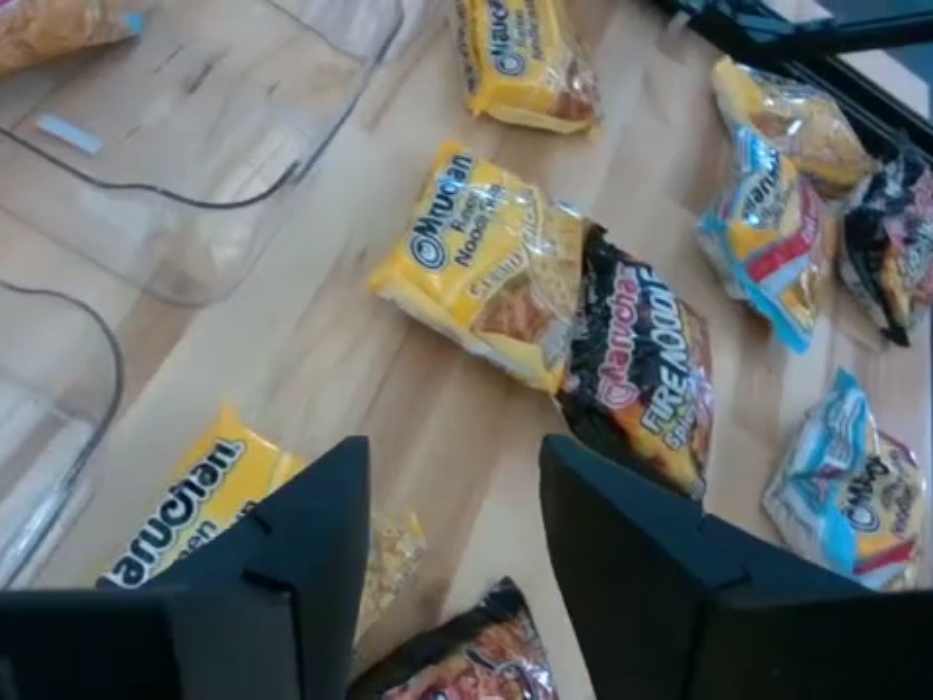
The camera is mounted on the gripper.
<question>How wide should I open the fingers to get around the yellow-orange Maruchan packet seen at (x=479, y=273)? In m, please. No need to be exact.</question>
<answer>0.10m</answer>
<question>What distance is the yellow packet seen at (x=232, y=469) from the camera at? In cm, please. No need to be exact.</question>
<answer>26cm</answer>
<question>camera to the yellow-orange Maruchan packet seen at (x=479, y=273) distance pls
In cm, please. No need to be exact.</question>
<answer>33cm</answer>
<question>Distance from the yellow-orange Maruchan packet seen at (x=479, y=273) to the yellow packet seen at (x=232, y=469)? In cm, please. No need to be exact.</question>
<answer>16cm</answer>
